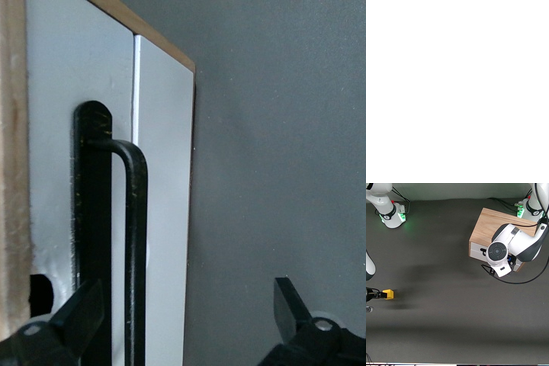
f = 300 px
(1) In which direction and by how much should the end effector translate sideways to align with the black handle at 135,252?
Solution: Probably 1.2 inches to the left.
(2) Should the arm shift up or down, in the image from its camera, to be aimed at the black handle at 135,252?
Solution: Go up to aim at the black handle at 135,252.
